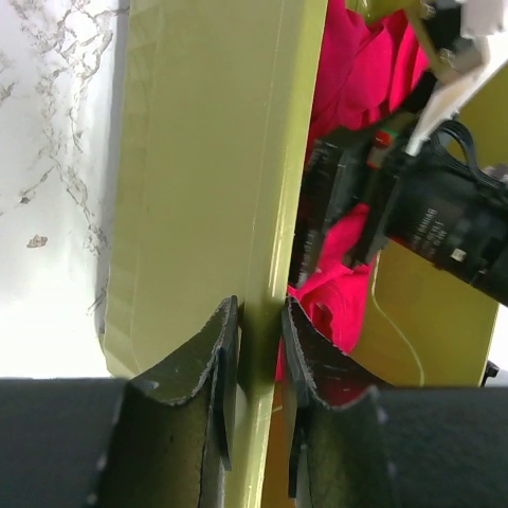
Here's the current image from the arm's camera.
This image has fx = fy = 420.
1. Say whether the red cloth at (370, 66) is less than 0.47 m from the pincer tips. (yes/no)
yes
